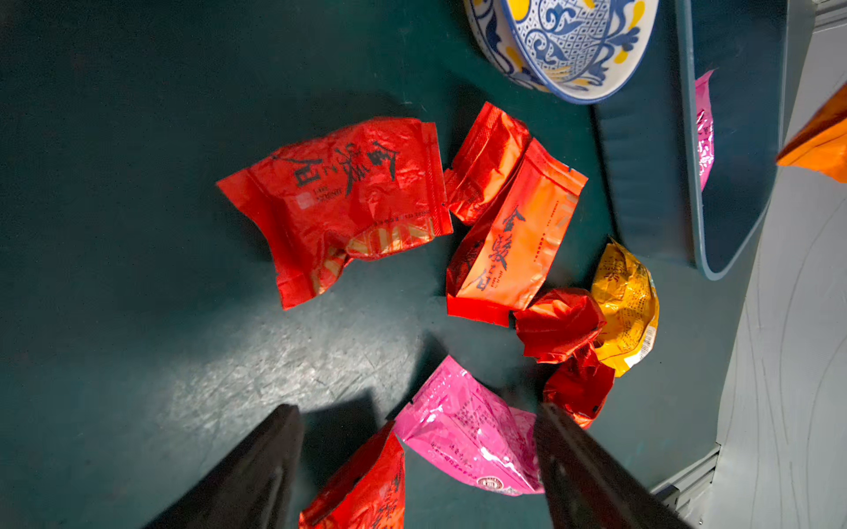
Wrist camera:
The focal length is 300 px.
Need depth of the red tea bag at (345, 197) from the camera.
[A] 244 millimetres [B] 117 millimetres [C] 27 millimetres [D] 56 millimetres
B
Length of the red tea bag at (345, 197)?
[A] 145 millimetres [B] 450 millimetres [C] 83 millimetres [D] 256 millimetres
C
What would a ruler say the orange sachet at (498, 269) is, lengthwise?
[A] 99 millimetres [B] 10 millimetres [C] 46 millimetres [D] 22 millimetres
A
